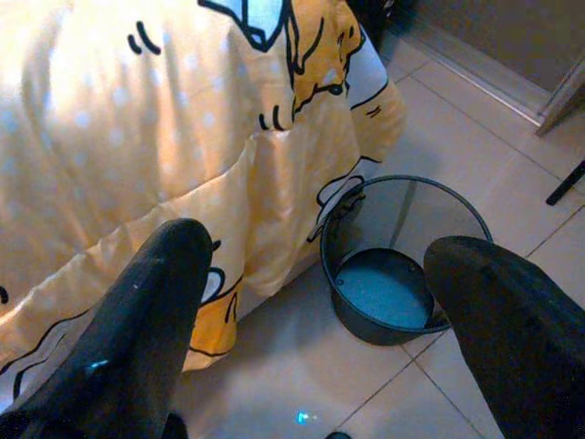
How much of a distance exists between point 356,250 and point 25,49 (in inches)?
25.79

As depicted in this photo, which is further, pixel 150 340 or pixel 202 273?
pixel 202 273

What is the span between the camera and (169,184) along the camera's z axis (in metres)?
0.308

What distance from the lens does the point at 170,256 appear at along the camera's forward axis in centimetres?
7.8

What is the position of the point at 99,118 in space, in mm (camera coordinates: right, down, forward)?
(-140, -71, 267)

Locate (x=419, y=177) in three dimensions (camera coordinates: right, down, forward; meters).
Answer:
(0.213, -0.068, 0.633)

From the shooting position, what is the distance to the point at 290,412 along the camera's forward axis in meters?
0.690

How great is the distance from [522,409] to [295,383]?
0.701 metres

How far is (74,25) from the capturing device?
0.856ft

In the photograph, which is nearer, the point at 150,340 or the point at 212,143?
the point at 150,340

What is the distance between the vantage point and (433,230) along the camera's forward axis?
69.7cm

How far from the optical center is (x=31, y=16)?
0.255 m

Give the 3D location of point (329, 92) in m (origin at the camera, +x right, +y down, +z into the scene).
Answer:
(0.039, -0.136, 0.406)

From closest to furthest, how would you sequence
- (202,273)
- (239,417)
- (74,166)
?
(202,273) < (74,166) < (239,417)

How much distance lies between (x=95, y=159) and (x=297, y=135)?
0.613ft

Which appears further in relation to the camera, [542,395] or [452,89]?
[452,89]

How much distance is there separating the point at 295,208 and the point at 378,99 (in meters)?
0.221

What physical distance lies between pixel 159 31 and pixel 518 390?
30.1 centimetres

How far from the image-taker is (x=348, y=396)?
0.697 metres

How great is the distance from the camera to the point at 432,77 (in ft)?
3.568

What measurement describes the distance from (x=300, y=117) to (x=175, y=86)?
0.445 ft

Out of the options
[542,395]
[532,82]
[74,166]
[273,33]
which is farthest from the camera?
[532,82]

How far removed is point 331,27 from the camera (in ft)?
1.223
